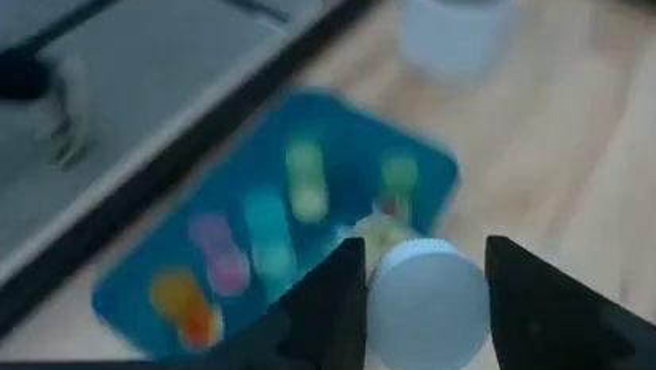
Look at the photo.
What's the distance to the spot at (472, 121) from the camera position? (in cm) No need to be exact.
I'd say 41 cm.

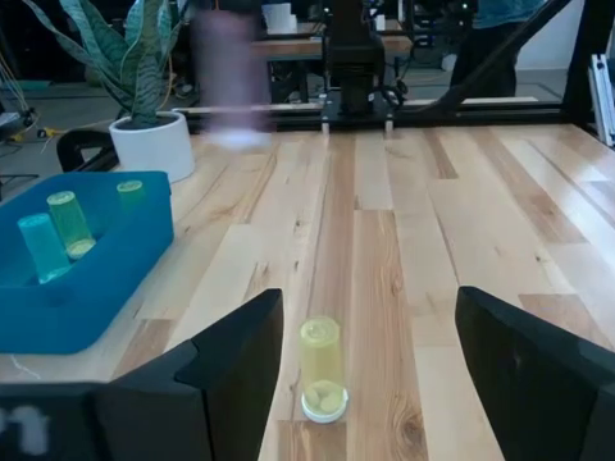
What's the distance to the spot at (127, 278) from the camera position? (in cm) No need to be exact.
I'd say 35 cm.

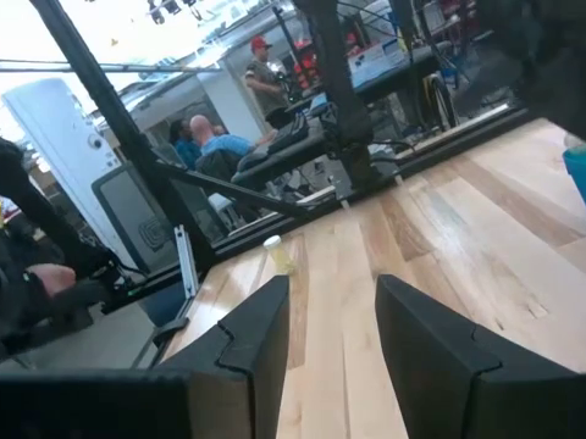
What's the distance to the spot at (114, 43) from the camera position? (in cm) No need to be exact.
I'd say 417 cm.

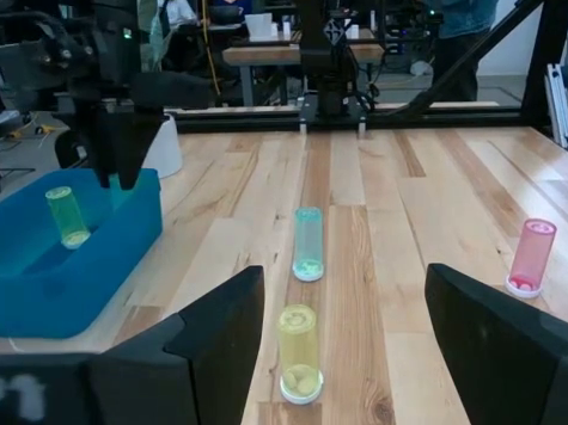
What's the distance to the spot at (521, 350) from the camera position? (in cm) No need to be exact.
I'd say 6 cm.

